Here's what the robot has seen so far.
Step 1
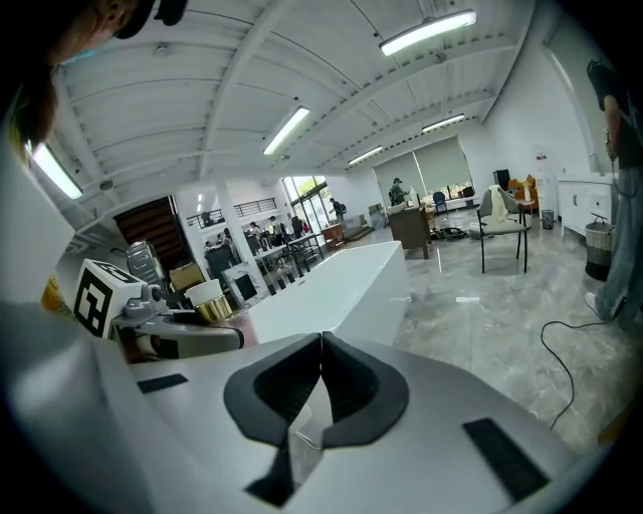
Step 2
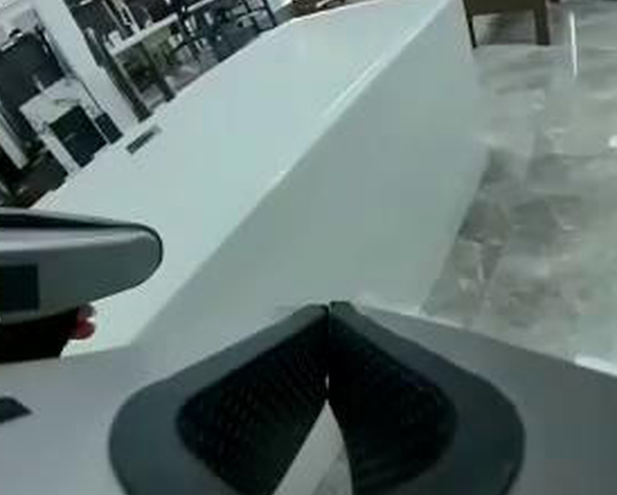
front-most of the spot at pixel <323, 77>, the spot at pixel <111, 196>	spot at pixel <111, 196>
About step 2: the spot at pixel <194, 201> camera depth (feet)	3.1
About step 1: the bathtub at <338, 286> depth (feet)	4.9
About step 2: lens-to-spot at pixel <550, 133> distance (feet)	3.1
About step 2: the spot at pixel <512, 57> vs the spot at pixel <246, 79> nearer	spot at pixel <246, 79>
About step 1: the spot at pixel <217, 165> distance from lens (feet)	8.1
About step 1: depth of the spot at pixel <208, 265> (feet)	9.1
